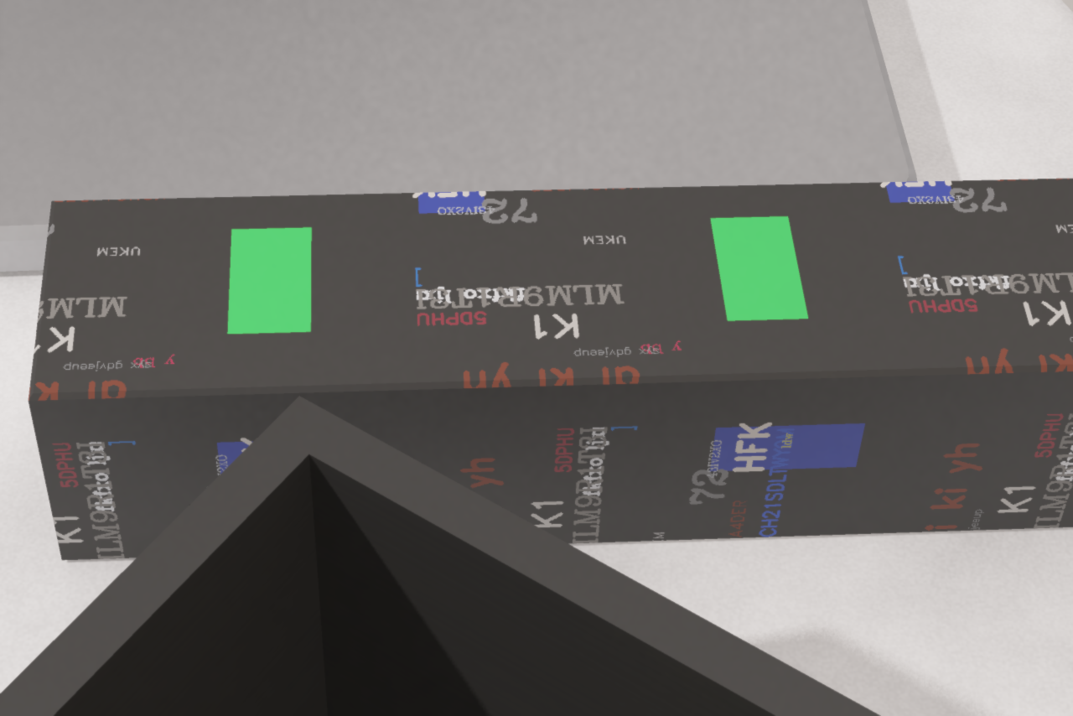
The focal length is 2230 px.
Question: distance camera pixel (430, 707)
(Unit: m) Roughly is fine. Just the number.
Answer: 0.32

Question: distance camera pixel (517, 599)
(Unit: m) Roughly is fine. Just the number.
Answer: 0.29

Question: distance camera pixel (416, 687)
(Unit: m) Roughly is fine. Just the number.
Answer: 0.32

